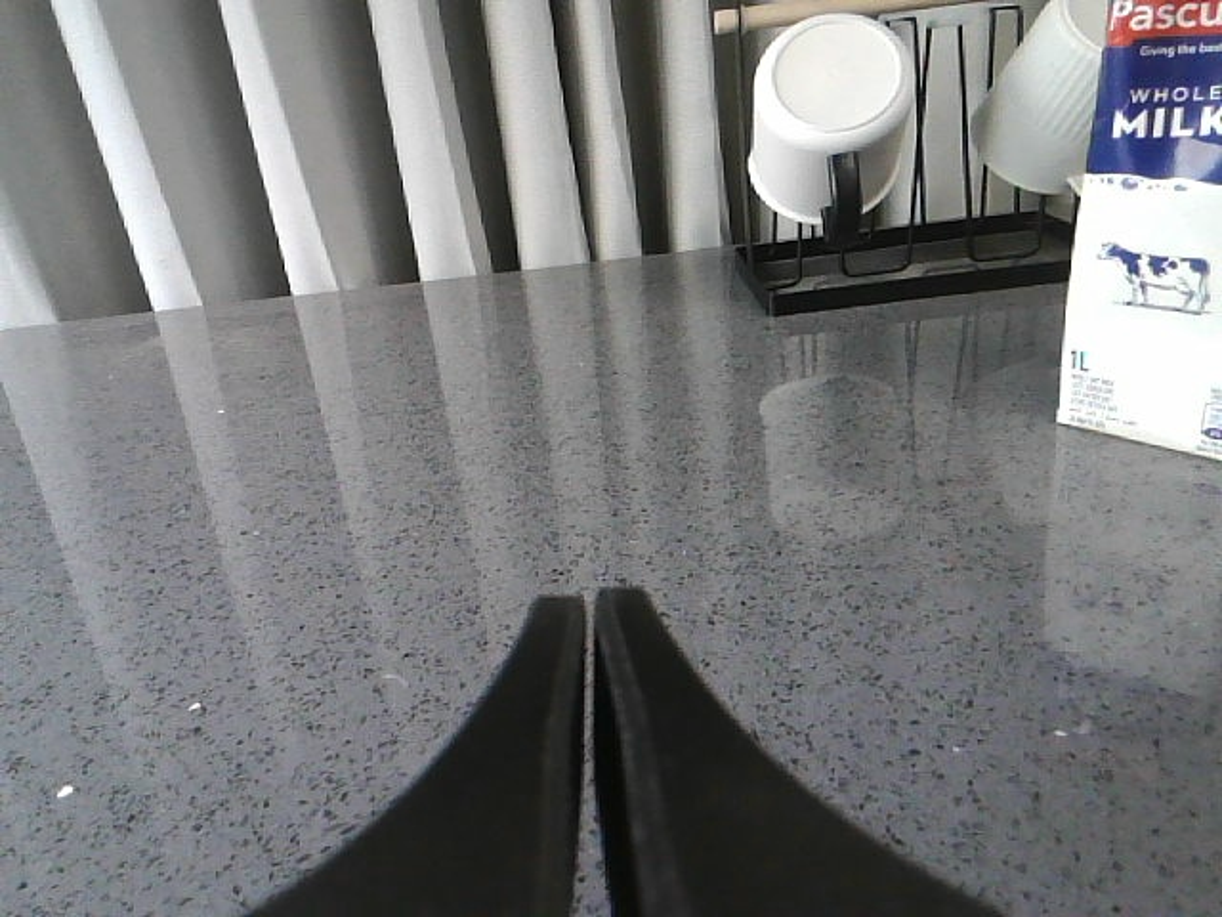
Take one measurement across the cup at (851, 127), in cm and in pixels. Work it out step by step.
Real size ≈ 8.4 cm
Edge pixels: (753, 120), (904, 131)
Apparent size = √((904 − 753)² + (131 − 120)²) = 151 px
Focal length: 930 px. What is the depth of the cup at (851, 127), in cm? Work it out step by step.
Depth = focal length × real size / apparent size = 930 × 8.4 / 151 = 51.7 cm
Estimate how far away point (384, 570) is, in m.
0.362
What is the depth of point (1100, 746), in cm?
24.3
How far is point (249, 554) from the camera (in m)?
0.385
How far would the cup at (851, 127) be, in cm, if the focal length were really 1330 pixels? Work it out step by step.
Depth = focal length × real size / apparent size = 1330 × 8.4 / 151 = 74.0 cm
